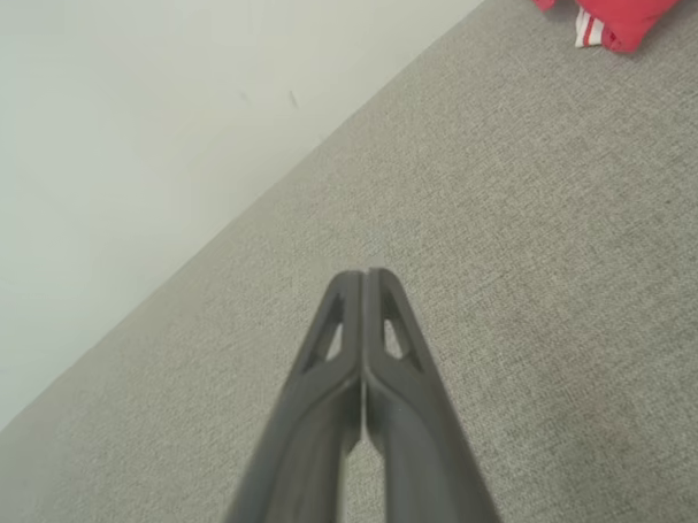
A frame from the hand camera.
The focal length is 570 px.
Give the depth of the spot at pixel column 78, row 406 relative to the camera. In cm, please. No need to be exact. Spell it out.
forty-four centimetres
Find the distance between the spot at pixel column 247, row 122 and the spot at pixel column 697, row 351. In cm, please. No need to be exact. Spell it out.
fifty-two centimetres
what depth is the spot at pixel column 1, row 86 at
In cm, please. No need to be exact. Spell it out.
fifty-seven centimetres
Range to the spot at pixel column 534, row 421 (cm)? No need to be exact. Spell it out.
sixteen centimetres
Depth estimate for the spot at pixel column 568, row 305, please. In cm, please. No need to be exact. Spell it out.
eighteen centimetres
